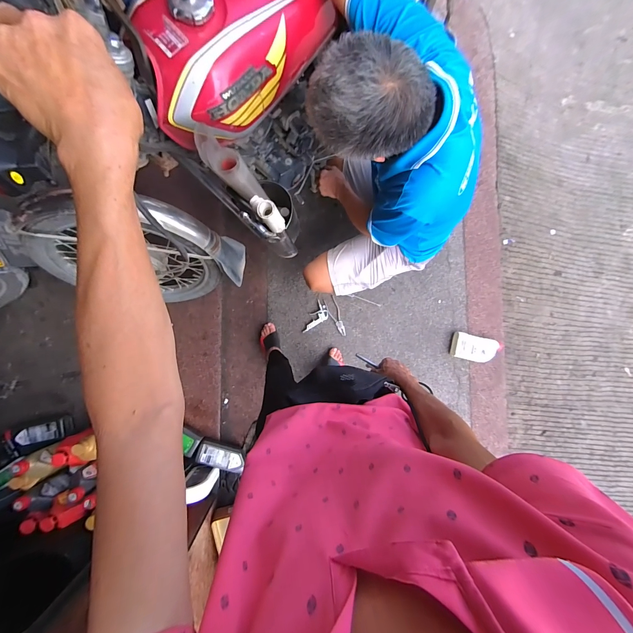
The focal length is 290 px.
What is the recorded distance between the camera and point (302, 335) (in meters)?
1.342

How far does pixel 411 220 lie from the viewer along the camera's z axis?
0.698 metres

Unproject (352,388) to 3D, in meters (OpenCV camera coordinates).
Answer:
(0.062, 0.123, 0.488)

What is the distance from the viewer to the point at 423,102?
1.611 feet

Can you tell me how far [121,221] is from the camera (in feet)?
0.697

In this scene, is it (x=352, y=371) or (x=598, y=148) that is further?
(x=598, y=148)

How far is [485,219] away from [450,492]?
1.559m

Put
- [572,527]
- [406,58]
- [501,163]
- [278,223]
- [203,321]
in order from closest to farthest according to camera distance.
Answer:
[572,527] < [406,58] < [278,223] < [203,321] < [501,163]

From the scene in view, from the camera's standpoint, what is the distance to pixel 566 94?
65.68 inches

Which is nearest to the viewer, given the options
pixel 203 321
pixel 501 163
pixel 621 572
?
pixel 621 572

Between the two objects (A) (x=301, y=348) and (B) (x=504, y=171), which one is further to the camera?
(B) (x=504, y=171)

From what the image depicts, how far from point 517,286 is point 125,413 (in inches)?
71.23

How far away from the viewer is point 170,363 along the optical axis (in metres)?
0.250

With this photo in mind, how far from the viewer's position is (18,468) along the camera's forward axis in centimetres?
102.1

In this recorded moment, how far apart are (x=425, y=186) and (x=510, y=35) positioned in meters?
1.784

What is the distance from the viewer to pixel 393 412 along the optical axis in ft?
1.617

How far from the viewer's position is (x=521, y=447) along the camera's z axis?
63.21 inches

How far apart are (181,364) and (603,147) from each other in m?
2.696

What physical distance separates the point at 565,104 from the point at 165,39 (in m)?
2.213

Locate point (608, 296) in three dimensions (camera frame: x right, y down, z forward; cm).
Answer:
(169.4, -11.5, 165.9)

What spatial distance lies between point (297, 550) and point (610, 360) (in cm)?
222.8

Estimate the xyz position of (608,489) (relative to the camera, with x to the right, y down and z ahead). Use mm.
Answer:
(1697, 1007, 1662)
